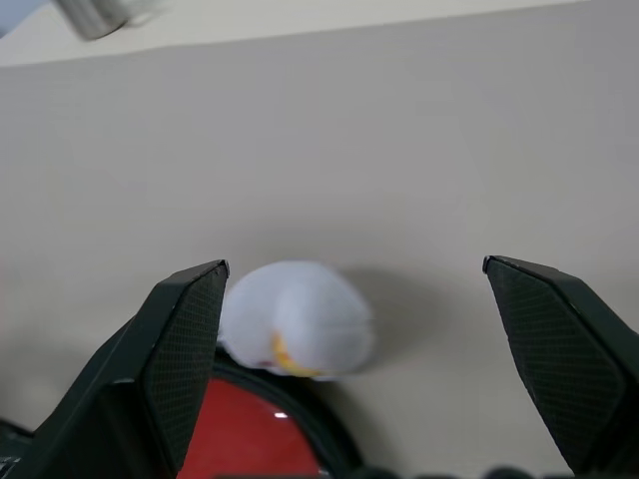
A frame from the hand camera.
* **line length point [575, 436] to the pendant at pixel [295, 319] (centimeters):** 10.7
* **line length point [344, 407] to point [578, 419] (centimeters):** 12.8
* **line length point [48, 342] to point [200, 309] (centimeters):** 22.2
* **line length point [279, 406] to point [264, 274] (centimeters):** 5.9
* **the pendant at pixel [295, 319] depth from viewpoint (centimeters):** 16.1
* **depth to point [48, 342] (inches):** 9.7
